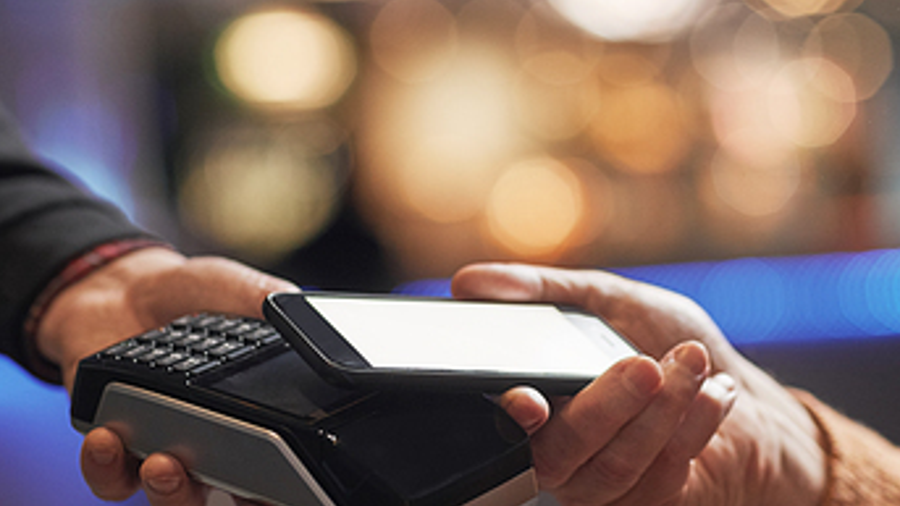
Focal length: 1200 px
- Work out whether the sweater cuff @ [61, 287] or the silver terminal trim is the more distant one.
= sweater cuff
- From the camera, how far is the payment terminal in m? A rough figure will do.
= 0.39
